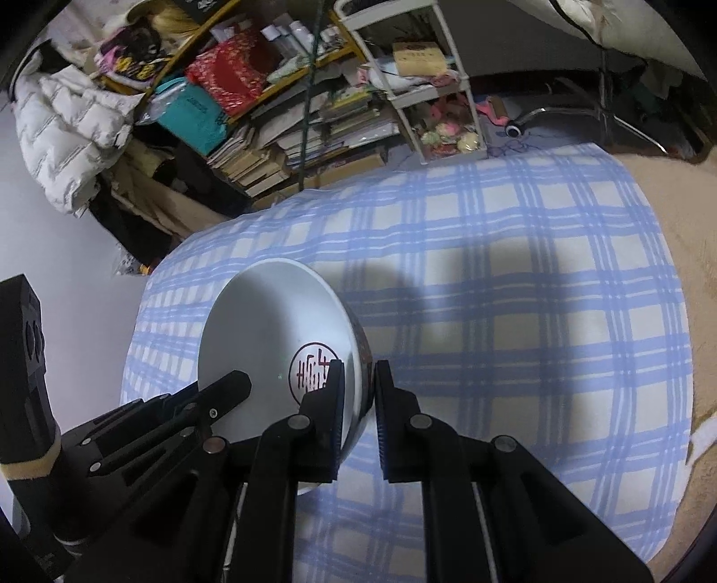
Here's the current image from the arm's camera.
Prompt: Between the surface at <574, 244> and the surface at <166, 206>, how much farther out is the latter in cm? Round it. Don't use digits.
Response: seventy-five centimetres

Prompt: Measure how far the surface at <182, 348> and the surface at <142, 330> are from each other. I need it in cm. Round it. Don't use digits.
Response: twenty-three centimetres

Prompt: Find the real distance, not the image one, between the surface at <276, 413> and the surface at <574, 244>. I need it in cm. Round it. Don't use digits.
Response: twenty-three centimetres

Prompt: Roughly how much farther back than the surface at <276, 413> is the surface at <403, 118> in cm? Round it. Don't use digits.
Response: forty-two centimetres

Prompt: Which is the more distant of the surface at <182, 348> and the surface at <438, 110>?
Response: the surface at <438, 110>

